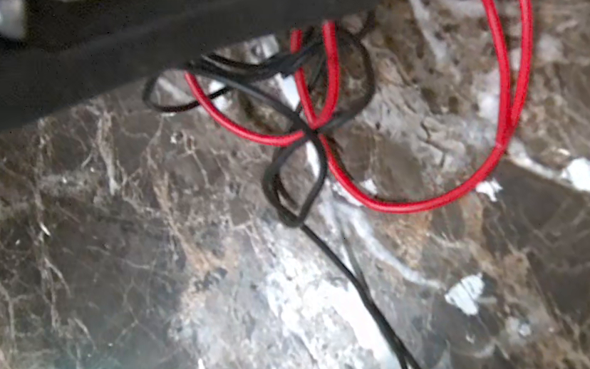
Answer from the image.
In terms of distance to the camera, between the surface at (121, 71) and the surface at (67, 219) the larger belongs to the surface at (67, 219).
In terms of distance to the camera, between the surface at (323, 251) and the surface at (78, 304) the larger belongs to the surface at (78, 304).
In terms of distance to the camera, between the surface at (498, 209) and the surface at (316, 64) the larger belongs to the surface at (316, 64).
